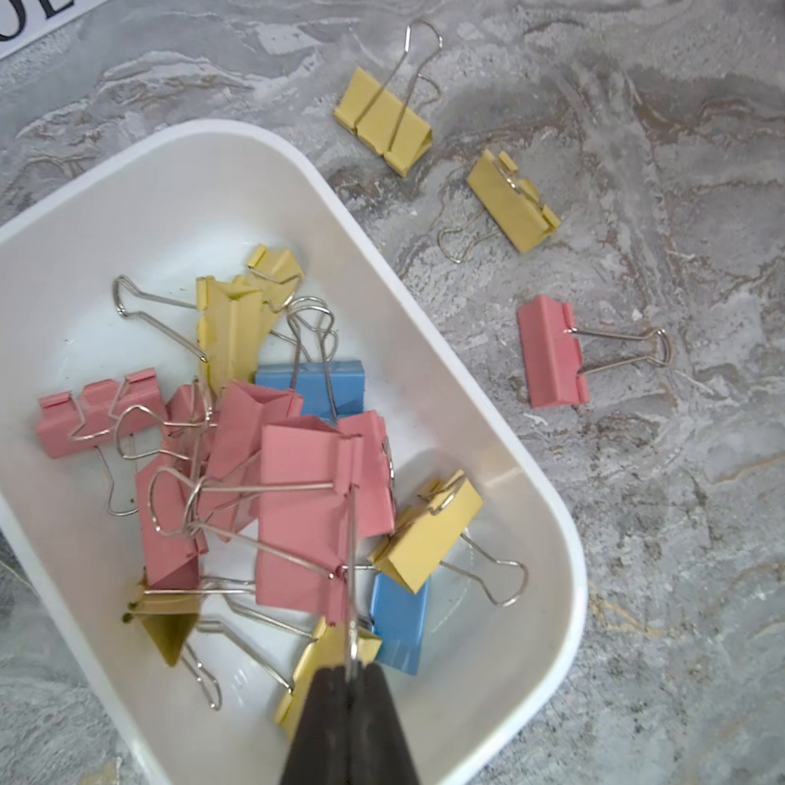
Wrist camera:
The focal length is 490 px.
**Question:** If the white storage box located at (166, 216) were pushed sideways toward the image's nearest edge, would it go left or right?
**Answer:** Left.

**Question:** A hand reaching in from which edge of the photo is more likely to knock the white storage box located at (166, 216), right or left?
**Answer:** Left.

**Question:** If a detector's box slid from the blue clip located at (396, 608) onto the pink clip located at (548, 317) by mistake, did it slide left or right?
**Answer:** Right.

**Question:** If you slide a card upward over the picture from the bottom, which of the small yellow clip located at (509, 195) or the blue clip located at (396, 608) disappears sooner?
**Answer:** The blue clip.

